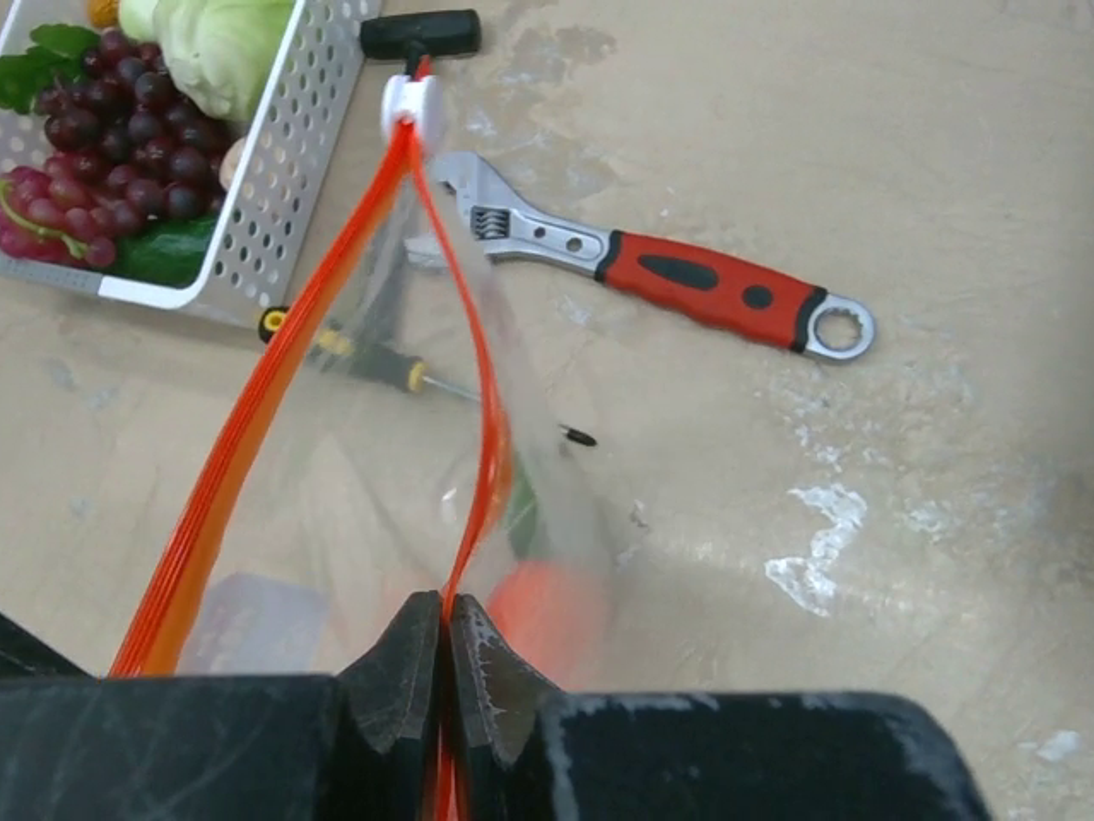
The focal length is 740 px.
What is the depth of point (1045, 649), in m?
0.308
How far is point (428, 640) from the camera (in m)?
0.109
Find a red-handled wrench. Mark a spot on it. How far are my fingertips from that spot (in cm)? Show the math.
Where the fingertips would meet: at (444, 603), depth ≈ 14.6 cm
Red-handled wrench: at (727, 291), depth ≈ 36.2 cm
Forward = object depth − fingertip depth = 36.2 − 14.6 = 21.6 cm
Right of the fingertips ≈ 13.5 cm
Down from the fingertips ≈ -9.9 cm
Straight-line distance = √(forward² + right² + down²) = √(21.6² + 13.5² + (-9.9)²) = 27.3 cm
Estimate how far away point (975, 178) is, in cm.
35.3
